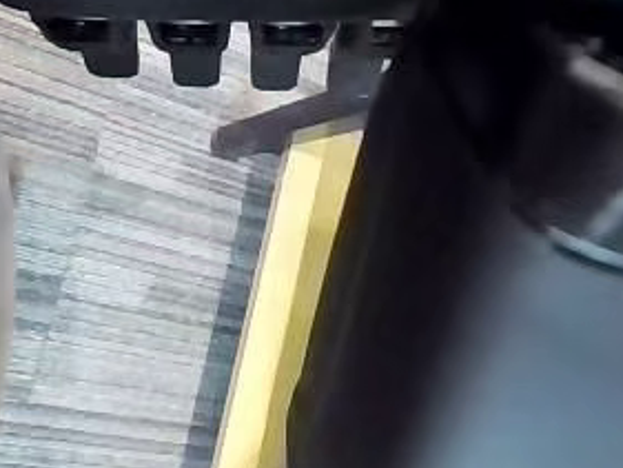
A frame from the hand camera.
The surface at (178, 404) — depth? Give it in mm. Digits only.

550

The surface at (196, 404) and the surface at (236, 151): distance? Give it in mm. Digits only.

213

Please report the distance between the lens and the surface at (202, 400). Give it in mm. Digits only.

560

